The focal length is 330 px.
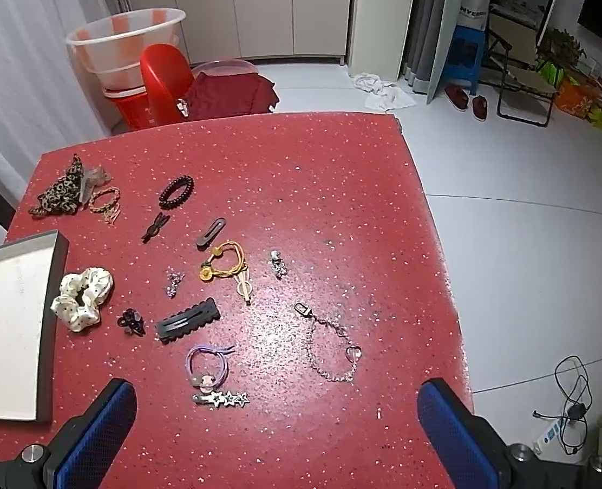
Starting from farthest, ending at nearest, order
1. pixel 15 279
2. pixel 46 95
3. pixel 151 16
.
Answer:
1. pixel 151 16
2. pixel 46 95
3. pixel 15 279

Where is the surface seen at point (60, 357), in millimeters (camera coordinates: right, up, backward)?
(-329, -146, -350)

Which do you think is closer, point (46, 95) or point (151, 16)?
point (46, 95)

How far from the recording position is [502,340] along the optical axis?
3.174 ft

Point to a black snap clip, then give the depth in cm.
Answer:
(187, 321), 38.2 cm

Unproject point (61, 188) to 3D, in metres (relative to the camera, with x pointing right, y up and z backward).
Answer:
(-0.412, 0.112, -0.469)

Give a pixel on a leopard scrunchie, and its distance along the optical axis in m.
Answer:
(60, 194), 0.466 m

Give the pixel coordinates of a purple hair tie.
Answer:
(207, 365)

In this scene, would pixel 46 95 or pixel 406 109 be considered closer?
pixel 46 95

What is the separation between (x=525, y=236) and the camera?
47.10 inches

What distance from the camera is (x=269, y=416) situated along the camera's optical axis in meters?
0.331

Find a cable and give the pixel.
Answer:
(571, 405)

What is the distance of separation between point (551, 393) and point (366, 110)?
1475 millimetres

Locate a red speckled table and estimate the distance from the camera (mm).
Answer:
(312, 486), 289 mm

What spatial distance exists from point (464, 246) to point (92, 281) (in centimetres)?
118.6

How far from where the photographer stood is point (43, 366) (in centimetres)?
31.9

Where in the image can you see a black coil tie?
(176, 192)

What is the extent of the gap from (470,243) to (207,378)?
3.692 feet

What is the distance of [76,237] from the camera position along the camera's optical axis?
453 mm

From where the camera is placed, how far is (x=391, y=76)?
1.681m

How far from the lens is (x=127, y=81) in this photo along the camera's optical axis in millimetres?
1048

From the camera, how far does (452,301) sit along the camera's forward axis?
0.409 m

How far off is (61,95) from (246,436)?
1.167 metres
